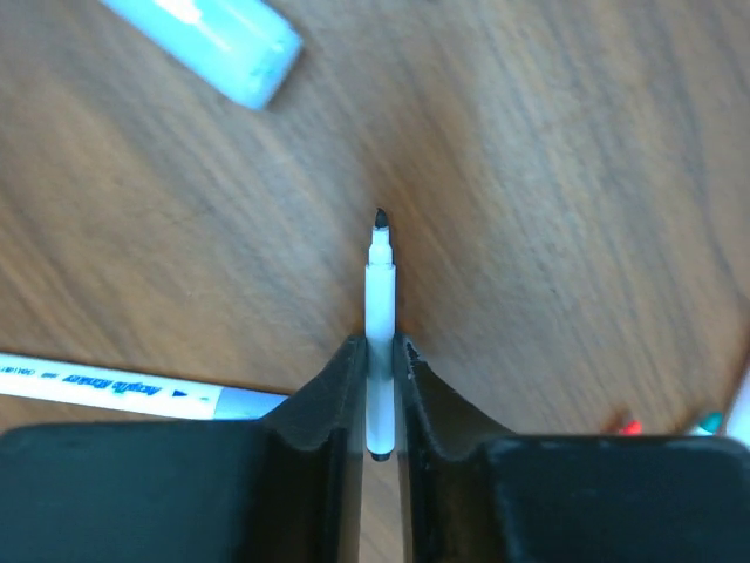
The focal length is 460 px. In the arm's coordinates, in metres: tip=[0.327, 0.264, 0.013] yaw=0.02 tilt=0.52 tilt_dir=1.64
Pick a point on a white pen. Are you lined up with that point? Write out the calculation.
White pen: pixel (379, 270)
Where the gripper would land: (380, 340)
Gap right in the picture: about 0.001 m
Gap up in the picture: about 0.027 m
Picture right, in the arm's axes = (cos(yaw), sin(yaw)) = (cos(0.02), sin(0.02)) = (1.000, 0.020)
Picture up, in the arm's axes = (-sin(yaw), cos(yaw)) = (-0.020, 1.000)
Move = gap right * picture right + gap up * picture up = 0.001 * (1.000, 0.020) + 0.027 * (-0.020, 1.000) = (0.000, 0.027) m
Goal = tip + move = (0.327, 0.264) + (0.000, 0.027) = (0.327, 0.291) m
Distance to move = sqrt(0.000^2 + 0.027^2) = 0.027 m
Lined up (within 0.02 m)? 0.027 >= 0.02, so no
